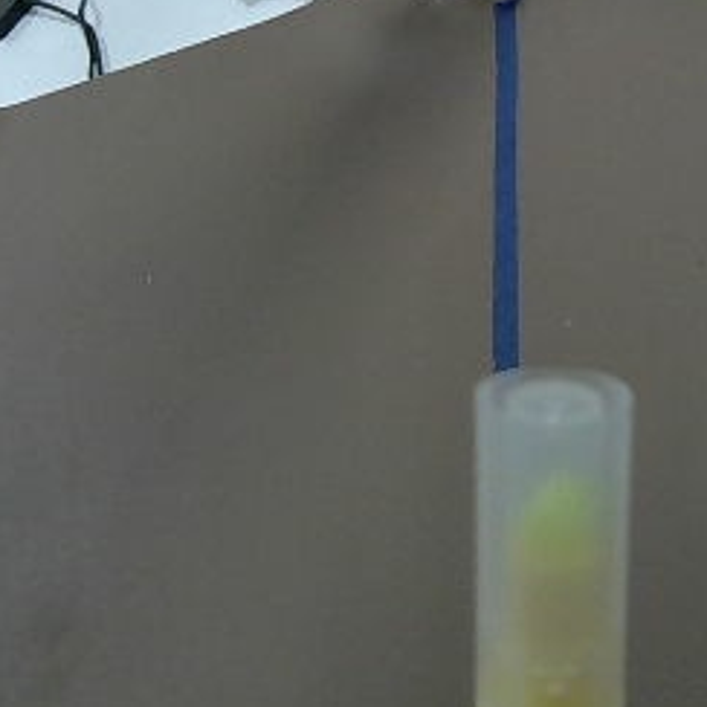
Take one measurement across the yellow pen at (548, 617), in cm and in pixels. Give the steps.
Physical size ≈ 1.5 cm
Endpoints: (479, 617), (624, 617)
Size in the image = 624 − 479 = 145 px
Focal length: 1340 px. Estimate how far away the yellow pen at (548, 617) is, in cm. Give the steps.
Depth = focal length × physical size / size in the image = 1340 × 1.5 / 145 = 13.9 cm
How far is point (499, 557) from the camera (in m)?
0.137
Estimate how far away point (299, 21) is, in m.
0.668
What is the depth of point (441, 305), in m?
0.510
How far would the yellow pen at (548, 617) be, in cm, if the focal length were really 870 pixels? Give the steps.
Depth = focal length × physical size / size in the image = 870 × 1.5 / 145 = 9.0 cm
